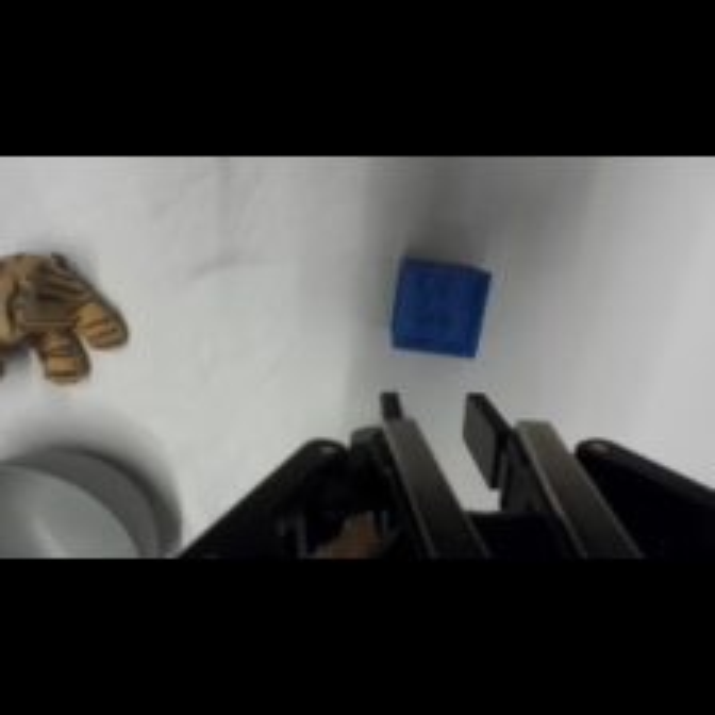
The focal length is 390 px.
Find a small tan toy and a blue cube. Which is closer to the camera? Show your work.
Small tan toy: at (55, 317), depth: about 27.1 cm
Blue cube: at (442, 308), depth: about 24.6 cm
Compare the depths: 24.6 < 27.1
Closer to the camera: blue cube
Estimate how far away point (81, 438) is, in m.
0.335
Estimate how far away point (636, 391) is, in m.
0.298
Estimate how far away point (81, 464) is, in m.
0.308
